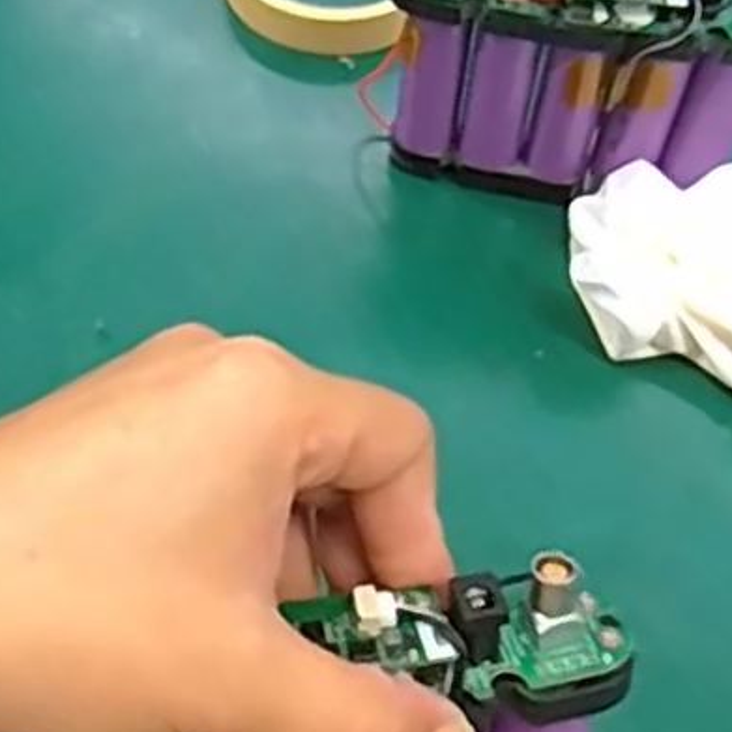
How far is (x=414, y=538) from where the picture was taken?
24.3 cm

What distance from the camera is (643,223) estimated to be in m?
0.378

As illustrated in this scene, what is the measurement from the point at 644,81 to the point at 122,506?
227mm

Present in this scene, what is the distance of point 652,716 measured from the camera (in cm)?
31.9

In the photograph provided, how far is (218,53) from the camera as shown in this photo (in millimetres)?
445

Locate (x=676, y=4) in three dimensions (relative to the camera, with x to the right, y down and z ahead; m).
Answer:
(0.087, -0.101, 0.332)

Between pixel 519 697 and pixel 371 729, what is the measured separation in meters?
0.043

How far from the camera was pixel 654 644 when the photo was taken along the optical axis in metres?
0.331

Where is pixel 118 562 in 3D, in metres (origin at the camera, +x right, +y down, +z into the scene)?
(-0.040, 0.031, 0.198)

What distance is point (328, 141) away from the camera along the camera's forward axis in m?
0.432

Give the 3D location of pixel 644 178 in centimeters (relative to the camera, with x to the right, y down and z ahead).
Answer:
(8.7, -5.9, 37.8)

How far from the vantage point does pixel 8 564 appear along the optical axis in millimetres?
193

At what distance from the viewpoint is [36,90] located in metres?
0.431

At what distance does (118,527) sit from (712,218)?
0.766ft

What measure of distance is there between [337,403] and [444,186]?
0.205 m

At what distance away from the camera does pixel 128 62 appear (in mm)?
440
